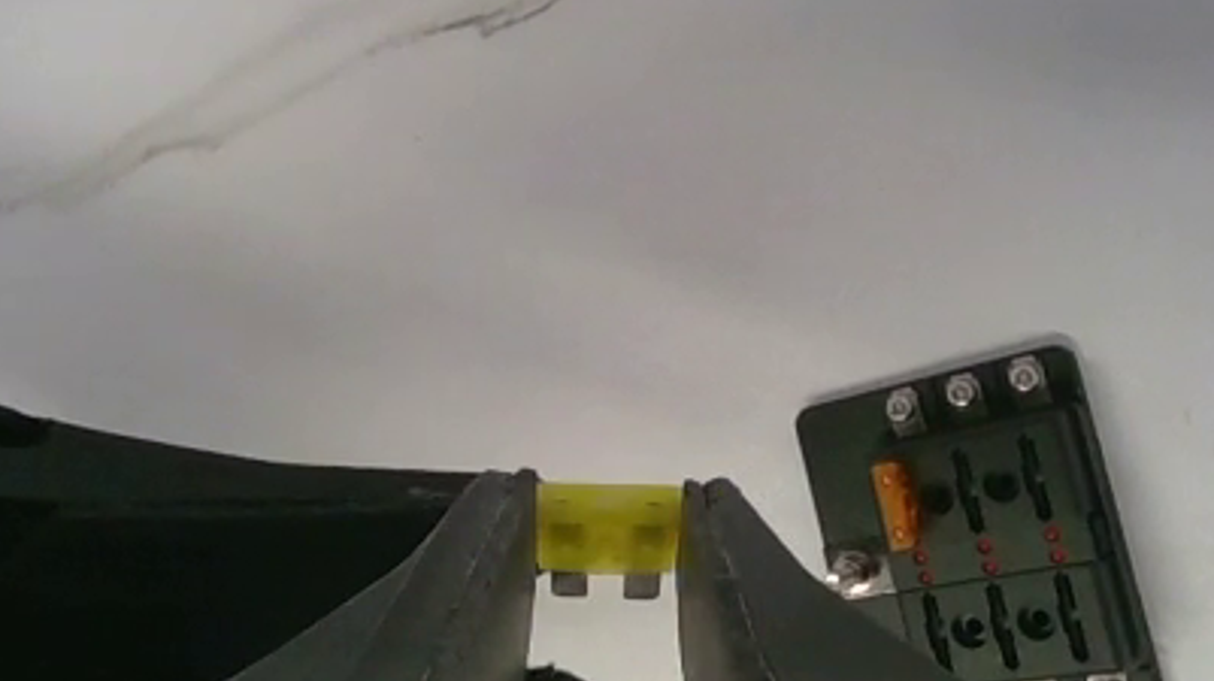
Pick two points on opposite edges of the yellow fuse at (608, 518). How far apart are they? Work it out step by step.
Actual size ≈ 1.1 cm
Edge pixels: (608, 485), (608, 573)
Size in pixels = 573 − 485 = 88 px
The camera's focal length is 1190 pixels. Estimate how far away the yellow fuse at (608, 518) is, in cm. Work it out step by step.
Distance from the camera = focal length × actual size / size in pixels = 1190 × 1.1 / 88 = 14.9 cm
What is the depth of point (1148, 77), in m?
0.26
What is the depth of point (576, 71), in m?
0.35
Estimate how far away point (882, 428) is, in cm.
29.2
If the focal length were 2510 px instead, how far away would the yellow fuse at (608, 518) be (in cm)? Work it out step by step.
Distance from the camera = focal length × actual size / size in pixels = 2510 × 1.1 / 88 = 31.4 cm
